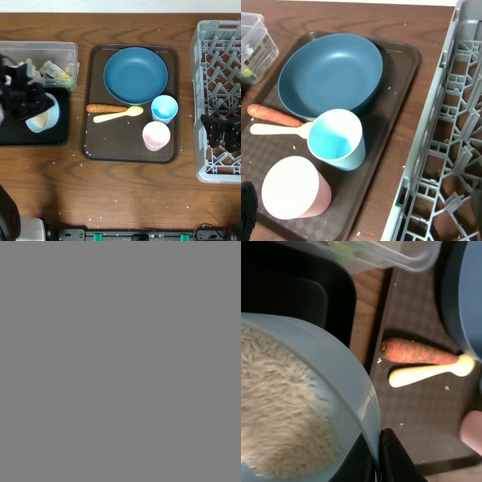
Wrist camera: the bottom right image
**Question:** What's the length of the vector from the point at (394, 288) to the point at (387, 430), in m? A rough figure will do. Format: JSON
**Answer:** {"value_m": 0.19}

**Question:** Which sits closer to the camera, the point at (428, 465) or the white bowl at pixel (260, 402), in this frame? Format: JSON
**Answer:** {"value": "white bowl at pixel (260, 402)"}

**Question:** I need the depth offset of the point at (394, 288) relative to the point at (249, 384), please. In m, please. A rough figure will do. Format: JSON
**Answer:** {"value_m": 0.11}

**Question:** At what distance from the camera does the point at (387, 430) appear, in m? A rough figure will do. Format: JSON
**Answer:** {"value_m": 0.08}

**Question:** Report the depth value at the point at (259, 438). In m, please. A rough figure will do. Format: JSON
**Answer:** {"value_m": 0.14}

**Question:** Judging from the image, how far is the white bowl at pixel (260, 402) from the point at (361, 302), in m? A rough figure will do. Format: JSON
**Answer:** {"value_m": 0.14}

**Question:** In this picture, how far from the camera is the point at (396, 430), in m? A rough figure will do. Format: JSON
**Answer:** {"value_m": 0.28}

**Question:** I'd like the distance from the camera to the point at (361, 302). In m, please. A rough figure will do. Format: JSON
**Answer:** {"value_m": 0.23}

